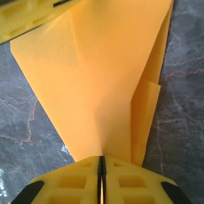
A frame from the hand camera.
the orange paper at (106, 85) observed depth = 7.8 centimeters
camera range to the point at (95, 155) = 9.0 centimeters
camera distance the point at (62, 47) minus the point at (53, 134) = -2.6 centimeters
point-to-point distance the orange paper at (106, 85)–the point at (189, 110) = 3.7 centimeters
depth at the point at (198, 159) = 6.6 centimeters
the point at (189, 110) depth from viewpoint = 6.3 centimeters
